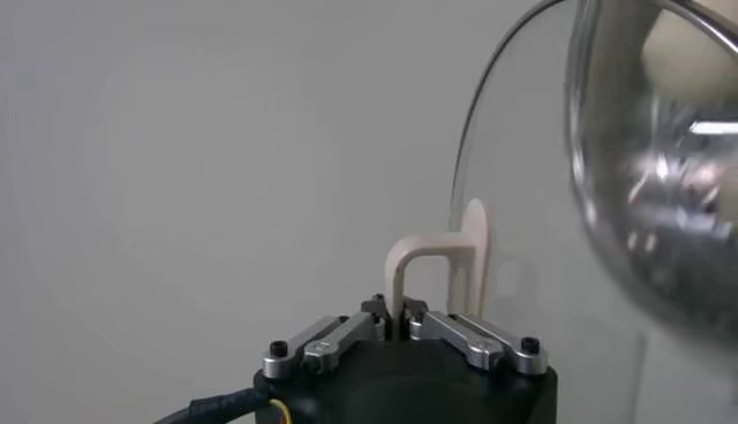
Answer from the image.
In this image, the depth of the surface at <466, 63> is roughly 19.0 inches.
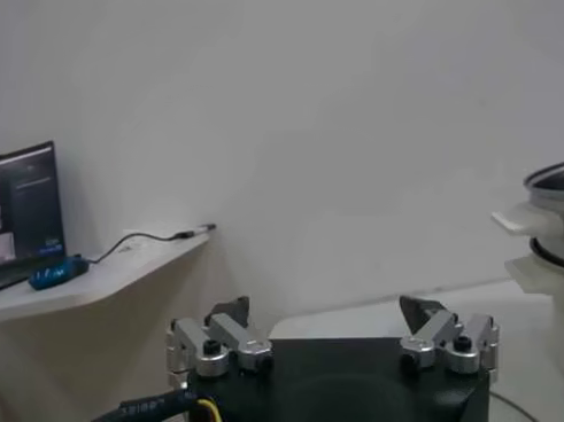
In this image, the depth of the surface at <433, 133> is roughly 25.7 inches.
